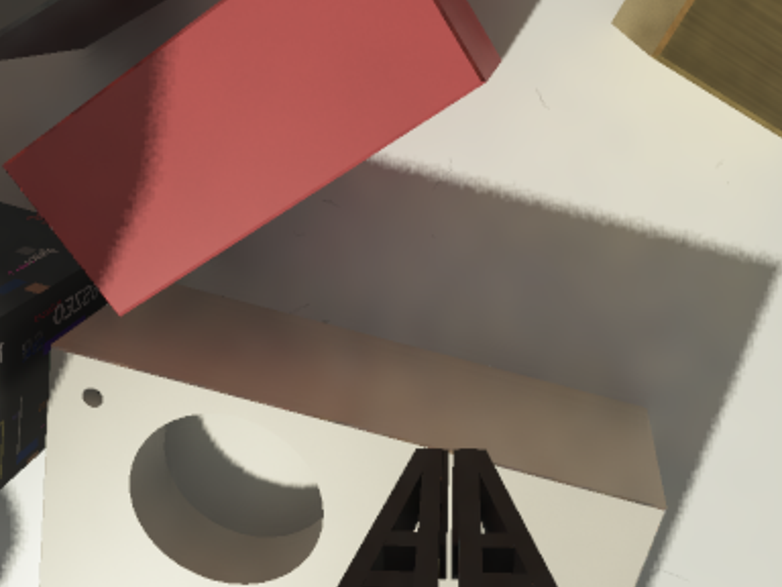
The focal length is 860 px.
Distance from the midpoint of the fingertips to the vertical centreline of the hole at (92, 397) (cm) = 9
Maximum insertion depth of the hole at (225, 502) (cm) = 2
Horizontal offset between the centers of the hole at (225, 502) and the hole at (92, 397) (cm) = 4
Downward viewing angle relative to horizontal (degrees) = 68
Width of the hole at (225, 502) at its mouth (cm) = 5
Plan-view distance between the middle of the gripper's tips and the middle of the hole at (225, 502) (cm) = 8
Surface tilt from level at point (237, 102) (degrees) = 0
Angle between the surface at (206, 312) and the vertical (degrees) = 0
